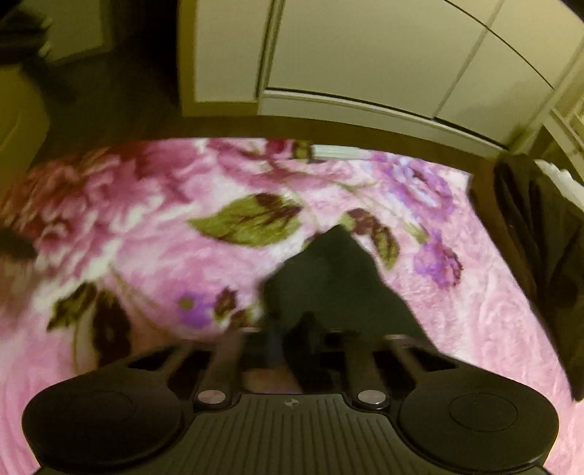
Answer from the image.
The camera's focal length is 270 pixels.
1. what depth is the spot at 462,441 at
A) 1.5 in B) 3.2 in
A
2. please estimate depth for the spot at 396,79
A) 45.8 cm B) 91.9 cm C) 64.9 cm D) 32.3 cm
B
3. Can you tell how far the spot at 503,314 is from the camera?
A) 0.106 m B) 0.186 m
B
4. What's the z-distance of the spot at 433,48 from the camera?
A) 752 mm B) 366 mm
A
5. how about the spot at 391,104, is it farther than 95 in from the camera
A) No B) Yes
A
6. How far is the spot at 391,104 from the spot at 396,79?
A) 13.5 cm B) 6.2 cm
A
